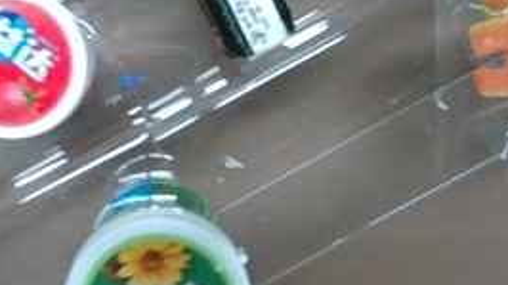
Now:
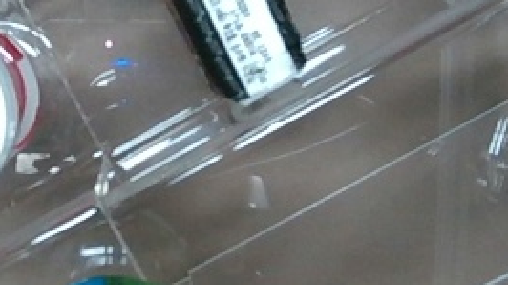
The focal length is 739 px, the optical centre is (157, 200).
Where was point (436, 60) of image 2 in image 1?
[405, 42]
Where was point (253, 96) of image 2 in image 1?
[256, 53]
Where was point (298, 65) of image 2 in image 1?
[290, 32]
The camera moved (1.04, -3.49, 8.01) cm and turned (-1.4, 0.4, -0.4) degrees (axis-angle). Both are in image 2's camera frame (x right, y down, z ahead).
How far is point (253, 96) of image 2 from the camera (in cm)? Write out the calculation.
Match in image 1: (256, 53)
Lens distortion: small
With the camera's turn undone = (256, 53) rotated by (1.4, -0.4, 0.4) degrees = (252, 35)
Shift in y = 35 − 96 = -61 px
Pixels from centre = 35 − 200 = -165 px
Depth = (focal length × move down − pixels from centre × move ahead) ÷ shift = (739 × (-3.49) − (-165) × 8.01) ÷ (-61) = (-2579.11 − (-1321.65)) ÷ (-61) = -1257.46 ÷ (-61) = 20.6 cm
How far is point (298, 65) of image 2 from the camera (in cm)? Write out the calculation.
Match in image 1: (290, 32)
Lens distortion: small
With the camera's turn undone = (290, 32) rotated by (1.4, -0.4, 0.4) degrees = (287, 14)
Shift in y = 14 − 65 = -51 px
Pixels from centre = 14 − 200 = -186 px
Depth = (focal length × move down − pixels from centre × move ahead) ÷ shift = (739 × (-3.49) − (-186) × 8.01) ÷ (-51) = (-2579.11 − (-1489.86)) ÷ (-51) = -1089.25 ÷ (-51) = 21.4 cm
